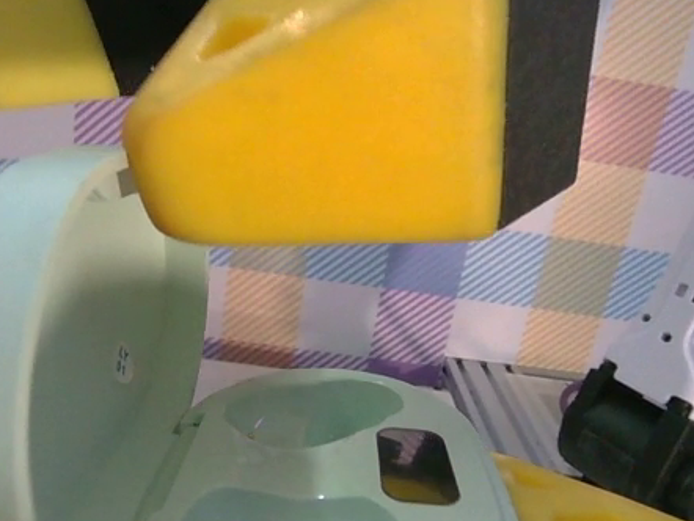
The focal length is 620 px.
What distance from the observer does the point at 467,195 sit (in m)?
0.061

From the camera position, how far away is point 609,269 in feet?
2.361

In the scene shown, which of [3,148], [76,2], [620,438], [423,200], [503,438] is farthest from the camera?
[3,148]

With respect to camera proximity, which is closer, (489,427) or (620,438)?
(620,438)

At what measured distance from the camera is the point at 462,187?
0.198ft

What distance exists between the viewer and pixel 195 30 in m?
0.056

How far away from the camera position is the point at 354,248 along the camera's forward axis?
0.692 meters

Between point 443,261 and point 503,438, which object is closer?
point 503,438

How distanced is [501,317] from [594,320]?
4.40 inches

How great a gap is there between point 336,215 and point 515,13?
0.024m

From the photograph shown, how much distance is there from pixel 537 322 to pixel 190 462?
712 mm

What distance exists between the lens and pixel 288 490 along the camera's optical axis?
64mm

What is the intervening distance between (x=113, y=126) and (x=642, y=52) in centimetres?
55.5

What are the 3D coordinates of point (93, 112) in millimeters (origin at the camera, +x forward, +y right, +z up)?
(629, -264, 155)

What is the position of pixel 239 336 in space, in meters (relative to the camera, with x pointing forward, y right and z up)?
(0.716, -0.126, -0.089)

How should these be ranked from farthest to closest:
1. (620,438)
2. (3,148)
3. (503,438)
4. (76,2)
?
(3,148)
(503,438)
(620,438)
(76,2)

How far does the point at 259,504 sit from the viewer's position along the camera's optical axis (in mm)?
62

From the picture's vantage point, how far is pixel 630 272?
2.369 feet

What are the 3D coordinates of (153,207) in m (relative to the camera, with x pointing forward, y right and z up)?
(0.057, -0.018, 0.005)

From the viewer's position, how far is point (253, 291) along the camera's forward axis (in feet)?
2.297

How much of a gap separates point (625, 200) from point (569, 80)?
2.252 feet

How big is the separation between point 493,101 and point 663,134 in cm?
70.7
